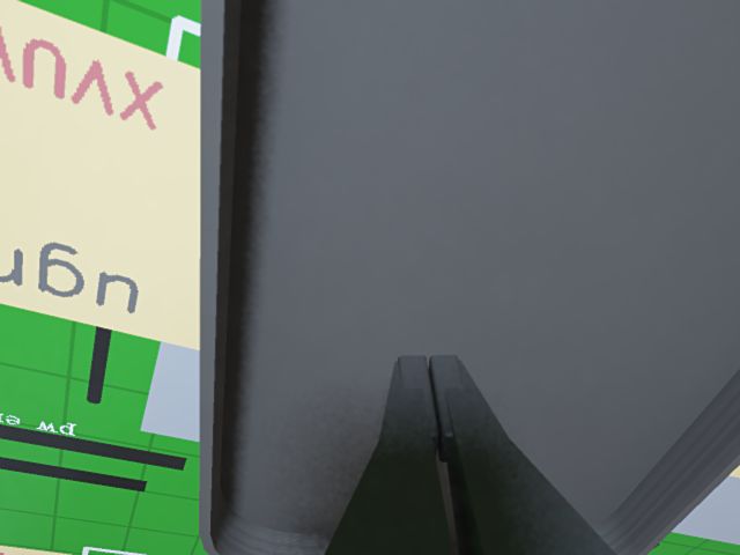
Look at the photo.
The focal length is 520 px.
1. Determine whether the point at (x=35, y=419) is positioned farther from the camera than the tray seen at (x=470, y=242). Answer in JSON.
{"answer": true}
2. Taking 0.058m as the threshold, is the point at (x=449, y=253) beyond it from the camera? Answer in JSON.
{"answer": true}
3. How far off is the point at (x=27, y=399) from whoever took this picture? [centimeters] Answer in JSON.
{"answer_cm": 16.8}
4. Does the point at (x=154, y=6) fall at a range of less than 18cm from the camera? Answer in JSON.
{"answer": true}
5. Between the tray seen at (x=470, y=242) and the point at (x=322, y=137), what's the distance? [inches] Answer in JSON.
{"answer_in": 1.9}
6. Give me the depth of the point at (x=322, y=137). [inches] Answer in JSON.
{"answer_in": 4.6}
